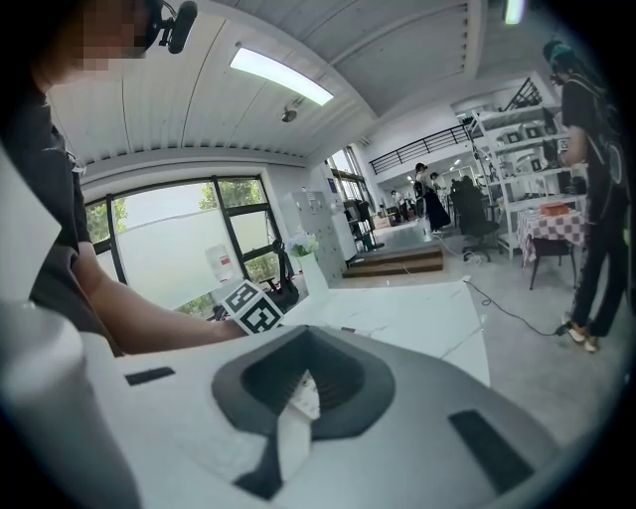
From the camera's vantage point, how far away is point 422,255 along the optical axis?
2.197 meters

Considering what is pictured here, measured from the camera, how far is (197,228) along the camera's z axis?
2028 millimetres

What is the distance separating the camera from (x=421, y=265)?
203.4 cm

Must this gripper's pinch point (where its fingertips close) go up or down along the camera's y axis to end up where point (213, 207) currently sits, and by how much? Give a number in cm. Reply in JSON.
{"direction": "up", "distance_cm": 85.3}

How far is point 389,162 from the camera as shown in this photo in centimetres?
520.0

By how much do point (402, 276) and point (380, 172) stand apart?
5.193m

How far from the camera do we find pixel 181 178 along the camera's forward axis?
5.849ft

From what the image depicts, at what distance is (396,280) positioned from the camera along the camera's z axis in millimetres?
2143

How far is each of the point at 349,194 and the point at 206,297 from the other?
16.052ft

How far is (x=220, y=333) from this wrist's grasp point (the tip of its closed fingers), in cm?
22.0

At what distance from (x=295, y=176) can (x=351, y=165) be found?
303.7 cm

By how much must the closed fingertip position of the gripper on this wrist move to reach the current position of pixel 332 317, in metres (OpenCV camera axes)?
(0.078, 0.187, 0.433)

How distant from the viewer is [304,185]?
3.367 metres

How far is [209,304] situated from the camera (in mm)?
2036

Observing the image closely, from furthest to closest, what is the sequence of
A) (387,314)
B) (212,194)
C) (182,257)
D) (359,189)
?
(359,189)
(212,194)
(182,257)
(387,314)

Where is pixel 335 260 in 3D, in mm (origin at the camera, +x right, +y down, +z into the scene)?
(428, 135, 2928)

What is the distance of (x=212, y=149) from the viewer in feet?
5.983

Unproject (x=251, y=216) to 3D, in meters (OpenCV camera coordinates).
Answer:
(-1.194, -0.735, 2.751)

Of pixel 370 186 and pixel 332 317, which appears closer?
pixel 332 317

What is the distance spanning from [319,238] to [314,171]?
2139 millimetres

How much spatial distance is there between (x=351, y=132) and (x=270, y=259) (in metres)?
2.996

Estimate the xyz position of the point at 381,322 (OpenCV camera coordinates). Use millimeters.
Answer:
(206, 209, 413)

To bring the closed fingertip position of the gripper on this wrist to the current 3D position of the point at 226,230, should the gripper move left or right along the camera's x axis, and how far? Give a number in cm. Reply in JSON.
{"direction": "left", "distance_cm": 146.1}

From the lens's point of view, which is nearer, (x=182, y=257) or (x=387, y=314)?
(x=387, y=314)

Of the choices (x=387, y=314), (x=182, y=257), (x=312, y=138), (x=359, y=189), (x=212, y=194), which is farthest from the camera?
(x=359, y=189)

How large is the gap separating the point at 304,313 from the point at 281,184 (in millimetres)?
2896

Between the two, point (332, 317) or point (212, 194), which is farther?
point (212, 194)
